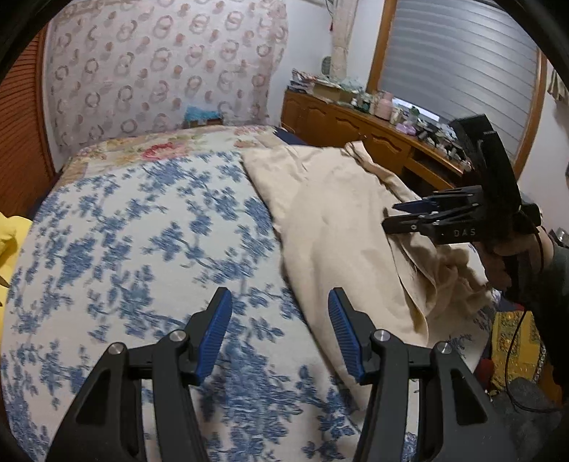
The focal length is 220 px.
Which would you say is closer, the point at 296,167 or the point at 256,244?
the point at 256,244

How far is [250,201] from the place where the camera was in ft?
0.898

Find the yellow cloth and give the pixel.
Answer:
(5,241)

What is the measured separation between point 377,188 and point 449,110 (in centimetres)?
164.7

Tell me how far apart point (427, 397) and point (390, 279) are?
0.140 m

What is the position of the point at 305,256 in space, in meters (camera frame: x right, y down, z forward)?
(0.019, 0.023, 0.195)

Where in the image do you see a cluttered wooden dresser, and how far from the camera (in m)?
(374,132), 1.356 m

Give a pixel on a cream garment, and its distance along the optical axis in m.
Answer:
(338, 219), 0.230 m

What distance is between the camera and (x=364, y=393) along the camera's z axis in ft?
0.374

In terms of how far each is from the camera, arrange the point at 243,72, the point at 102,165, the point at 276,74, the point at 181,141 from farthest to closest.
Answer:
1. the point at 276,74
2. the point at 243,72
3. the point at 181,141
4. the point at 102,165

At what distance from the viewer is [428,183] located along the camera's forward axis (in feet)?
4.030

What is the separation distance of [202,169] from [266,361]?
28.5cm

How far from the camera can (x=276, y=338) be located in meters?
0.150

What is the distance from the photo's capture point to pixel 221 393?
11.1 cm

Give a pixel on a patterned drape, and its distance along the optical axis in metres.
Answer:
(157, 68), 1.255 metres

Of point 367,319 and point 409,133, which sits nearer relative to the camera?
point 367,319

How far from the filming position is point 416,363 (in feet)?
0.203

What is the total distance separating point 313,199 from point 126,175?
29.0 centimetres

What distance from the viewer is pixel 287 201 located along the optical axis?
27.2 cm

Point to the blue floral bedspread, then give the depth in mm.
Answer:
(138,248), 185 mm

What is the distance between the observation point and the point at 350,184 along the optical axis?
301 millimetres

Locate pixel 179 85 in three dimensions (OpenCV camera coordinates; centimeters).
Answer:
(-90.9, -127.6, 147.5)
